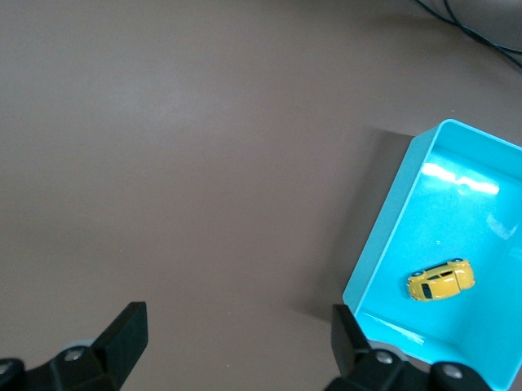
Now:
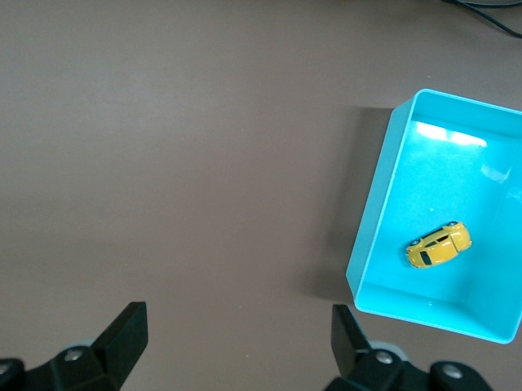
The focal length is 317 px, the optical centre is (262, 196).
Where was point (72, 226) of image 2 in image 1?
[74, 204]
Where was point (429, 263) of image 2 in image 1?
[429, 297]
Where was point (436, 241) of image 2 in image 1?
[439, 275]
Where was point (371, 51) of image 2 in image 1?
[400, 77]
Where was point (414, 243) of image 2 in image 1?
[417, 274]
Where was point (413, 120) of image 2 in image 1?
[433, 150]
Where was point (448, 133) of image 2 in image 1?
[464, 169]
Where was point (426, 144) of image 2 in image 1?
[442, 177]
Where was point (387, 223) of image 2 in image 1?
[391, 250]
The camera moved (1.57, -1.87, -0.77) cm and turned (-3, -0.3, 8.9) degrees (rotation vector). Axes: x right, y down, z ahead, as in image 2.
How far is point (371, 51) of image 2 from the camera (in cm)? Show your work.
Match in image 1: (400, 77)
Lens distortion: small
Without the rotation = (400, 77) rotated by (3, 0.3, -8.9) degrees = (383, 37)
Disparity in y = 37 - 51 = -14 px
Pixels from centre = 37 - 196 = -159 px
Depth = (focal length × move down - pixels from centre × move ahead) / disparity = (317 × (-1.87) - (-159) × (-0.77)) / (-14) = (-592.79 - 122.43) / (-14) = -715.22 / (-14) = 51.1 cm
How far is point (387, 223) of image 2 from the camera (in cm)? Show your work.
Match in image 1: (391, 250)
Lens distortion: small
Without the rotation = (391, 250) rotated by (3, 0.3, -8.9) degrees = (398, 213)
Disparity in x = 398 - 387 = 11 px
Pixels from centre = 398 - 262 = 136 px
Depth = (focal length × move right - pixels from centre × move ahead) / disparity = (317 × 1.57 - 136 × (-0.77)) / 11 = (497.69 - (-104.72)) / 11 = 602.41 / 11 = 54.8 cm
